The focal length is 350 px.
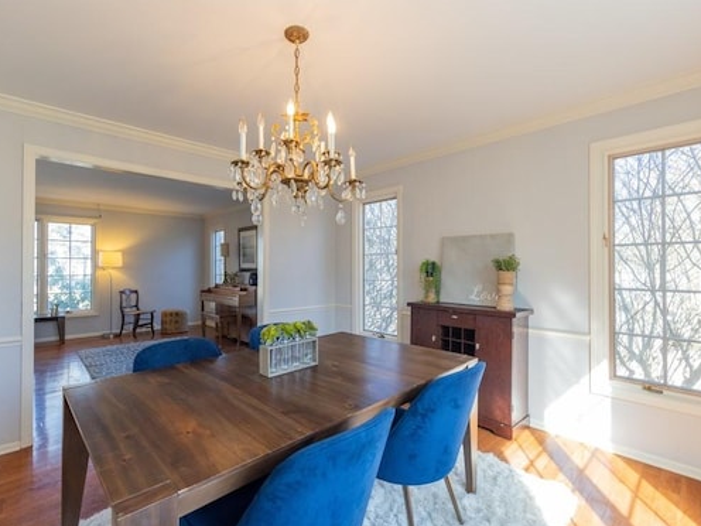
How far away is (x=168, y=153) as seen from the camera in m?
3.17

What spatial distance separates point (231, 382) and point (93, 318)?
6.16 metres

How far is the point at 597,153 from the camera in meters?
2.72

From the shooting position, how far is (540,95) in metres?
2.58

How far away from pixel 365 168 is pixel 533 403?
2938mm

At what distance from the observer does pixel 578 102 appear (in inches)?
106

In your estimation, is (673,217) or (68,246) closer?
(673,217)

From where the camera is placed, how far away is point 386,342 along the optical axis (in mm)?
2447

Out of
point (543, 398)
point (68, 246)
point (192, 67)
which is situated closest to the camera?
point (192, 67)

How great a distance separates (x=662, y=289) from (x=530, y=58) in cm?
175

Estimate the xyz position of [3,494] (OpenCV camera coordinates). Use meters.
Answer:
(-2.03, 1.35, 1.92)

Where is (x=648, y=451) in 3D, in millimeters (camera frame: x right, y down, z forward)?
(1981, 1268, 2486)

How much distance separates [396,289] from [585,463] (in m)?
2.19

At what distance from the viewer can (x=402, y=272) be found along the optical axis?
3.96m

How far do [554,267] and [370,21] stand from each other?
7.39 ft

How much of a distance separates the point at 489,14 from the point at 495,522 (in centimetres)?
251

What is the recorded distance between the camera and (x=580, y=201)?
2784mm

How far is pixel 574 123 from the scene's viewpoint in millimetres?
2822

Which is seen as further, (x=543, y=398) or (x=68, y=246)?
(x=68, y=246)

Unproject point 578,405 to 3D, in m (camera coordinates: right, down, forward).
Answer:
(1.70, 1.07, 2.76)

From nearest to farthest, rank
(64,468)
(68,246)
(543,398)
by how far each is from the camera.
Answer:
(64,468), (543,398), (68,246)

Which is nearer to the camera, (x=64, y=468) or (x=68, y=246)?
(x=64, y=468)

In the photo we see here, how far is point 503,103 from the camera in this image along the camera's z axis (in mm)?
2692
